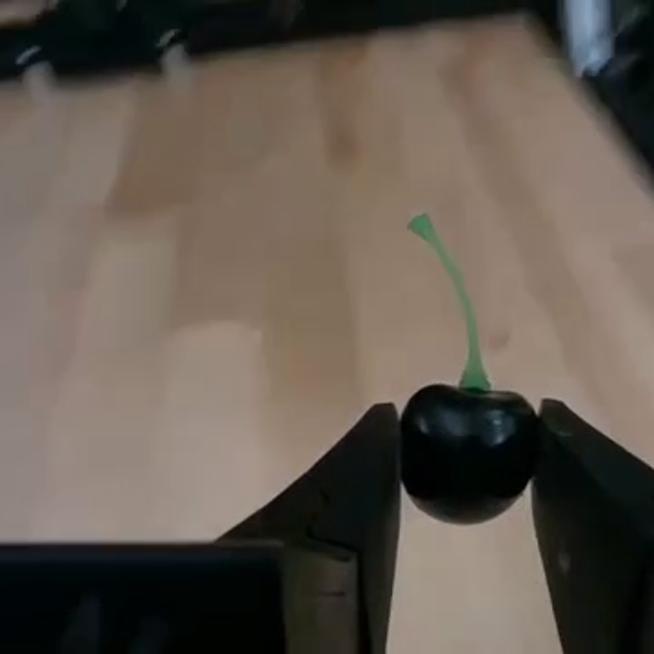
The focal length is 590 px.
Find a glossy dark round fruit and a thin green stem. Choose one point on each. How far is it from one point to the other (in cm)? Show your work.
Glossy dark round fruit: pixel (469, 427), depth ≈ 9.4 cm
Thin green stem: pixel (426, 233), depth ≈ 32.9 cm
Offset in the image plane ≈ 7.1 cm
Depth offset = 32.9 - 9.4 = 23.5 cm
Straight-line distance = √(offset in the image plane² + depth offset²) = √(7.1² + 23.5²) = 24.5 cm
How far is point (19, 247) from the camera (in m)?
0.34
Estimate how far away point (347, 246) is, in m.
0.33
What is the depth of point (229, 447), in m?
0.25
